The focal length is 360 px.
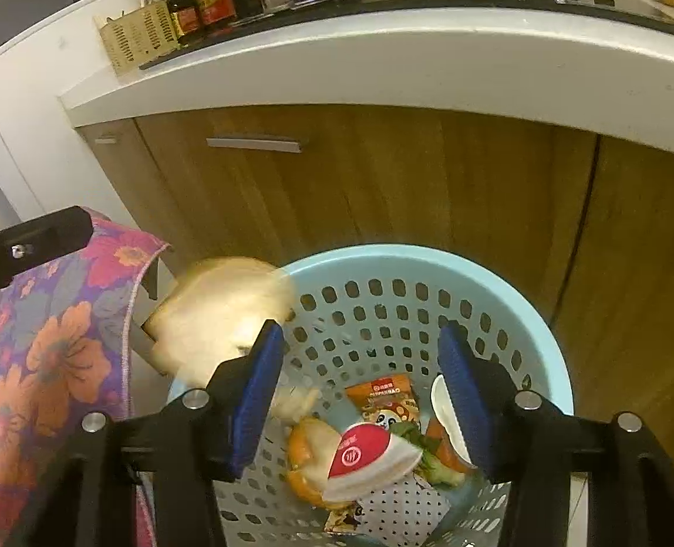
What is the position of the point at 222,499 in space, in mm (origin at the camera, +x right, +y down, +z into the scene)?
(-83, 162, 212)

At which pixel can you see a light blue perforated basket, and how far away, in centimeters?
[512,320], 23.0 centimeters

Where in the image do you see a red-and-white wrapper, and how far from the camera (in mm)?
(365, 459), 308 mm

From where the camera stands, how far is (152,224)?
81.7 cm

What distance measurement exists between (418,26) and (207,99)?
0.230m

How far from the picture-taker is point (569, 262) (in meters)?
0.239

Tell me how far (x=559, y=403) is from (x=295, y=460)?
26.1 centimetres

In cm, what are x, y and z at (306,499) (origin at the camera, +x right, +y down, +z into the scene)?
(-3.4, 23.0, 31.4)

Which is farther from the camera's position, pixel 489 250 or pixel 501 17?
pixel 489 250

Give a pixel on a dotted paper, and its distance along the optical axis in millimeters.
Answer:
(400, 513), 282 millimeters

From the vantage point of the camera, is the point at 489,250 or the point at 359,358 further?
the point at 359,358

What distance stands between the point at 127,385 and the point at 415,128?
0.277 m

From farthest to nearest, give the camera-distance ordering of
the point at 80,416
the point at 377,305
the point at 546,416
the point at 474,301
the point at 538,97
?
the point at 377,305, the point at 474,301, the point at 80,416, the point at 538,97, the point at 546,416

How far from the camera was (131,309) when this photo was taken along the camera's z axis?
0.258 m

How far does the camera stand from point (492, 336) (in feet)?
0.867

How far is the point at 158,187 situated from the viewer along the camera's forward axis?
2.036 ft

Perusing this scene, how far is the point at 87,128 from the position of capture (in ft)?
2.118

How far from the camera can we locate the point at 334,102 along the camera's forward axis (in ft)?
0.776

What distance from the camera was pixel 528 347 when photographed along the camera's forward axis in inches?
8.47

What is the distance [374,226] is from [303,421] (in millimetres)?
217

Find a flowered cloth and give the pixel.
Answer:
[42, 361]
